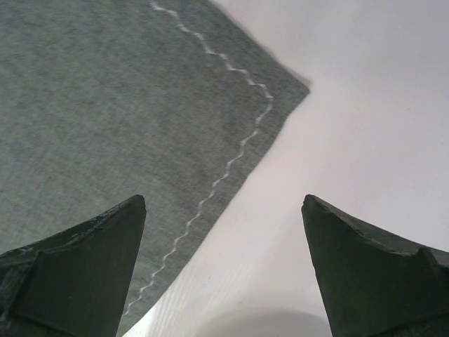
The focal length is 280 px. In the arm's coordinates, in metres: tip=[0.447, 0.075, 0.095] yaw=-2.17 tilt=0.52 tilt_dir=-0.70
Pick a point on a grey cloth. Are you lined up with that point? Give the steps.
Grey cloth: pixel (119, 109)
Going straight down, the gripper lands at: (217, 151)
Error right in the picture ≈ -0.075 m
Error up in the picture ≈ 0.035 m
Picture right, in the arm's axes = (cos(yaw), sin(yaw)) = (cos(-2.17), sin(-2.17)) = (-0.564, -0.826)
Picture up, in the arm's axes = (-sin(yaw), cos(yaw)) = (0.826, -0.564)
Move = error right * picture right + error up * picture up = -0.075 * (-0.564, -0.826) + 0.035 * (0.826, -0.564) = (0.071, 0.042) m
Target = tip + move = (0.447, 0.075) + (0.071, 0.042) = (0.518, 0.117) m
Distance to move = sqrt(0.071^2 + 0.042^2) = 0.082 m
Lined up (within 0.02 m)? 0.082 >= 0.02, so no
